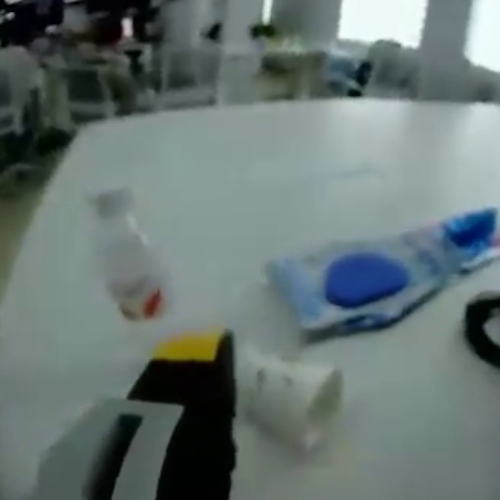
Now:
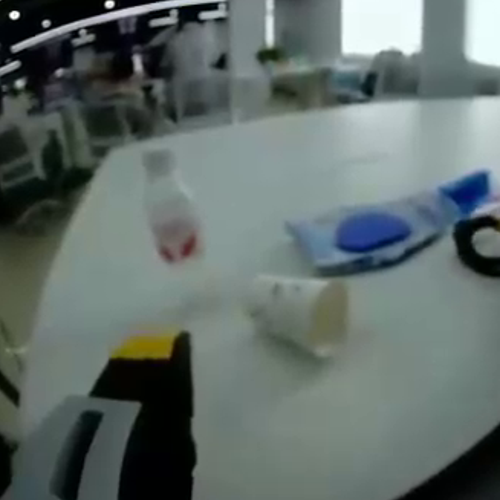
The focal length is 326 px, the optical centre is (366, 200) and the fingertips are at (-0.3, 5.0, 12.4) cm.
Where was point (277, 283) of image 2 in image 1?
[263, 367]
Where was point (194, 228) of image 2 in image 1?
[158, 283]
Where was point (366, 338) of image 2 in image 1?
[358, 423]
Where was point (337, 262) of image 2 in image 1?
[326, 322]
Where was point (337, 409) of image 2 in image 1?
out of view
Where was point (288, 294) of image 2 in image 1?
[274, 388]
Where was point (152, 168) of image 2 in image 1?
[104, 211]
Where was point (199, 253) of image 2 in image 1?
[165, 307]
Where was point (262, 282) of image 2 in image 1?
[246, 362]
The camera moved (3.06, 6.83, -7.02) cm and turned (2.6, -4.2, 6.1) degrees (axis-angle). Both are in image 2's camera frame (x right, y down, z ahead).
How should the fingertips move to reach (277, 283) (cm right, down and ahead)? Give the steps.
Same point in image 1: (263, 367)
Lens distortion: too large to triangulate
Depth by eye ≈ 27.7 cm
Right of the camera ≈ -8.0 cm
Down from the camera ≈ 7.5 cm
From the fingertips = (right, down, depth) - fingertips = (-8.0, 7.5, 27.7) - (-0.3, 5.0, 12.4) = (-7.7, 2.5, 15.3) cm
Is that point where the fingertips would close? no
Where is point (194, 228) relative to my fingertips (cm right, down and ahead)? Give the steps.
Same point in image 1: (158, 283)
Lens distortion: too large to triangulate
Depth by eye ≈ 29.6 cm
Right of the camera ≈ -17.4 cm
Down from the camera ≈ 2.9 cm
From the fingertips = (right, down, depth) - fingertips = (-17.4, 2.9, 29.6) - (-0.3, 5.0, 12.4) = (-17.1, -2.1, 17.2) cm
Is that point where the fingertips would close? no
